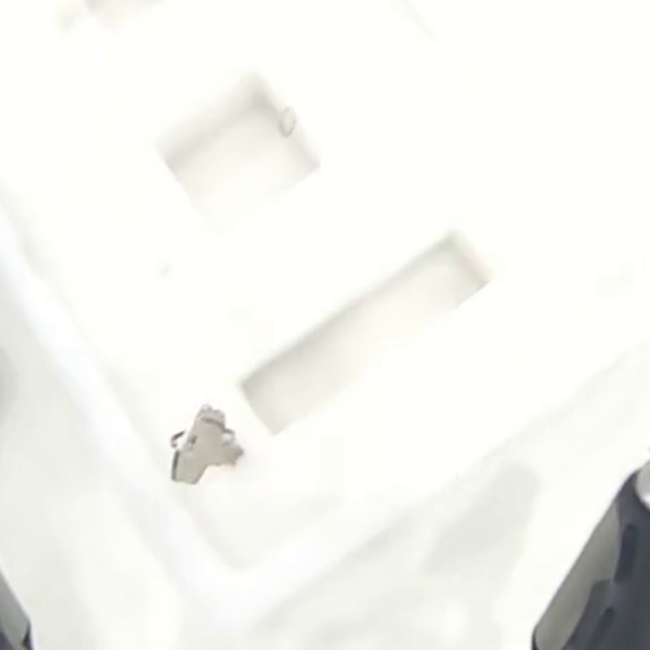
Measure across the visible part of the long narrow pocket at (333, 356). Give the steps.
True span ≈ 9.5 cm
Endpoints: (256, 411), (471, 258)
Span in pixels = √((471 - 256)² + (411 - 258)²) = 264 px
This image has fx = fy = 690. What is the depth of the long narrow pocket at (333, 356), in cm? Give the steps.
Distance = focal length · true span / span in pixels = 690 · 9.5 / 264 = 24.8 cm
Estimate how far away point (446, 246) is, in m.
0.253
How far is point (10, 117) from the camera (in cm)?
27.2
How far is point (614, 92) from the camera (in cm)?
29.1
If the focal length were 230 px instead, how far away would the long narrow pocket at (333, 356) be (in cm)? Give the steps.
Distance = focal length · true span / span in pixels = 230 · 9.5 / 264 = 8.3 cm
